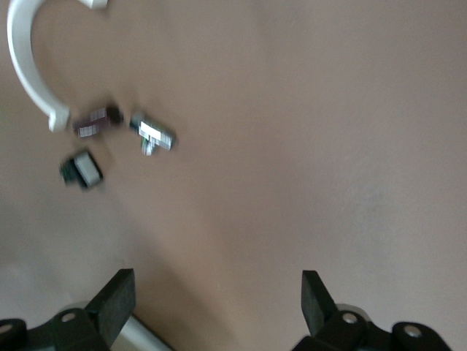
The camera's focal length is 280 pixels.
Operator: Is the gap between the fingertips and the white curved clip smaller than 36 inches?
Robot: yes
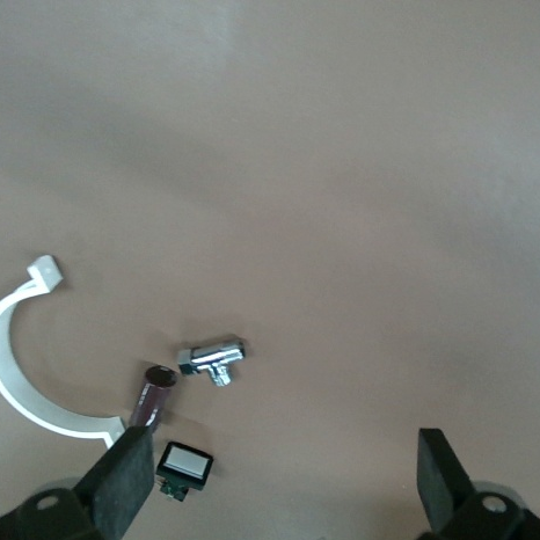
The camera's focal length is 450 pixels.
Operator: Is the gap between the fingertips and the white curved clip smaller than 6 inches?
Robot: no
